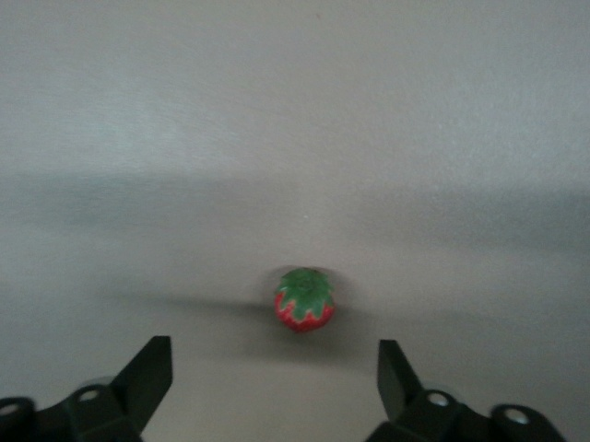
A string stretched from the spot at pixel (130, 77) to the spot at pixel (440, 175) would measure 17.0 centimetres.
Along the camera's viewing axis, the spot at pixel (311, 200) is 18.9 centimetres out.
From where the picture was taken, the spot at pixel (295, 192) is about 18.9 centimetres away.
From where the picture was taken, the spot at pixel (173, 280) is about 20.2 centimetres away.
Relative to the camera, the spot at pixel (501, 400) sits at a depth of 19.5 centimetres.
